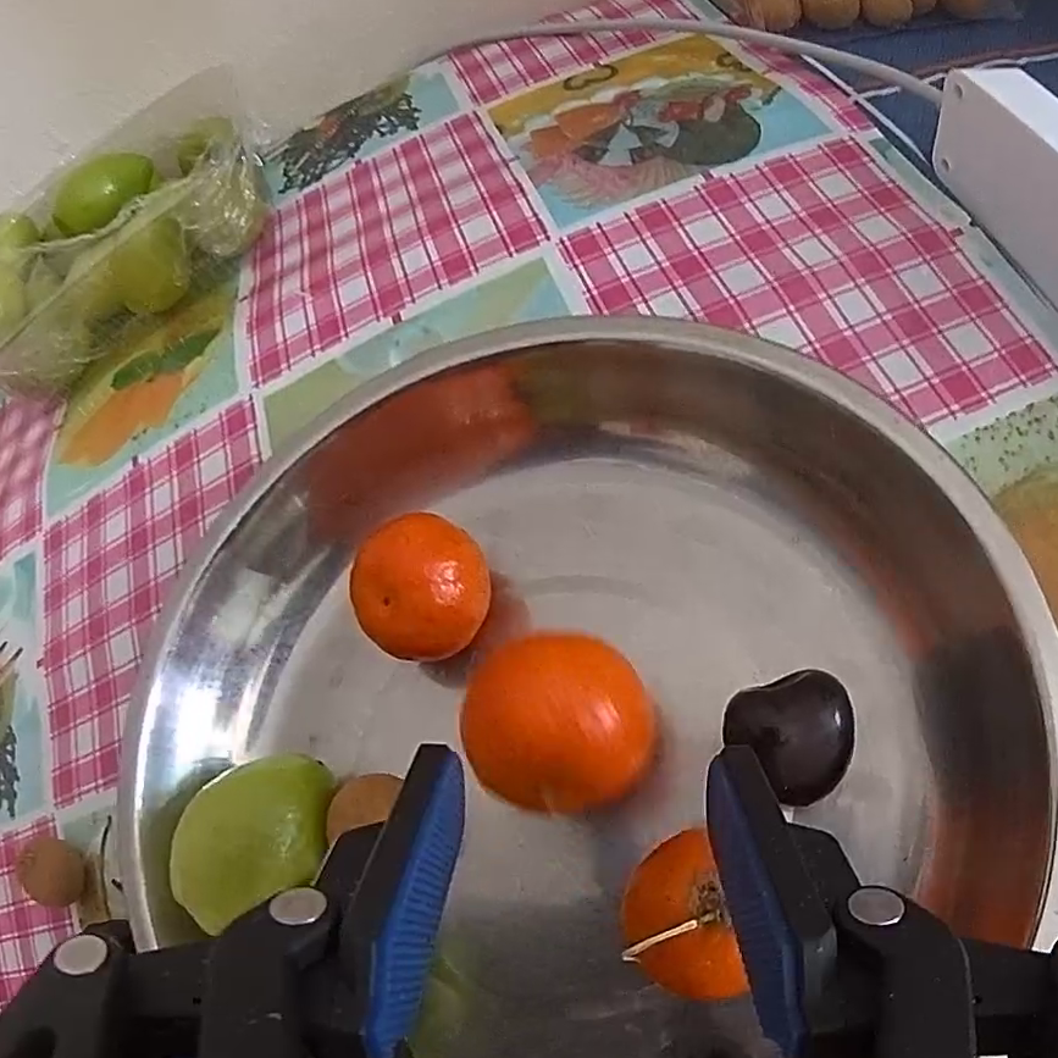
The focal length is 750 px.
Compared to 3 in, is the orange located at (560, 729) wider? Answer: Nope.
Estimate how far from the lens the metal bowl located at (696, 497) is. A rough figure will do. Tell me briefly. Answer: The z-distance from the camera to the metal bowl located at (696, 497) is 8 in.
